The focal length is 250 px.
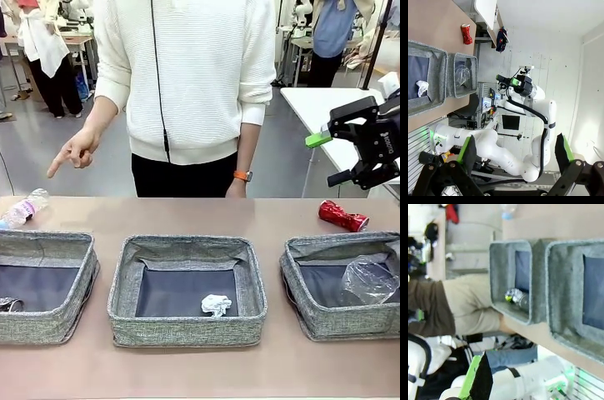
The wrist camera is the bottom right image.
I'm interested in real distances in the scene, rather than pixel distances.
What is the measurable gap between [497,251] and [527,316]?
25.9 centimetres

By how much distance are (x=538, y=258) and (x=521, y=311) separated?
238mm

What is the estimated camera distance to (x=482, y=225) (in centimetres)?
354.2

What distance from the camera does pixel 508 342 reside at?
268.9cm

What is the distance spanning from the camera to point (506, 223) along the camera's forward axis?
90.9 cm

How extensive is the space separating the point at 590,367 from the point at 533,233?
0.418 meters

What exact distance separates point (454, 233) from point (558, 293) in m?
4.655

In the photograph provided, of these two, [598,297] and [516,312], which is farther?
[516,312]

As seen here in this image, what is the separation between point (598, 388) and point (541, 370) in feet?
0.723

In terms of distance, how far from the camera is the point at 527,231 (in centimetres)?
77.0

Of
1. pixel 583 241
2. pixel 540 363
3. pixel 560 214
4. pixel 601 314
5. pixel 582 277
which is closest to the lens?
pixel 583 241

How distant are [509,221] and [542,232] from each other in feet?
0.758

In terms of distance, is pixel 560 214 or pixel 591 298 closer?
pixel 591 298

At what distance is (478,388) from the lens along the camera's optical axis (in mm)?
127

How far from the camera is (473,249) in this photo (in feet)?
8.586

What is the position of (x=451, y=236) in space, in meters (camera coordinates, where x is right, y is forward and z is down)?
(-1.177, 5.109, -1.350)

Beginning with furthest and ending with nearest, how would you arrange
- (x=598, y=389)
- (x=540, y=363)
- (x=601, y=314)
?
(x=540, y=363) > (x=598, y=389) > (x=601, y=314)

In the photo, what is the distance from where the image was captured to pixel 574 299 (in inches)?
22.67

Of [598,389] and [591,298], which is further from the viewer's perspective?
[598,389]

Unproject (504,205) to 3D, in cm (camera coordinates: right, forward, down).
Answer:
(-1.3, 81.5, -32.3)

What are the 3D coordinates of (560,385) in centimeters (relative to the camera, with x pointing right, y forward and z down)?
(18.7, 86.5, 30.4)

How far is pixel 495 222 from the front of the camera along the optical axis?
3.136m

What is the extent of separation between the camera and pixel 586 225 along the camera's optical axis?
1.738ft
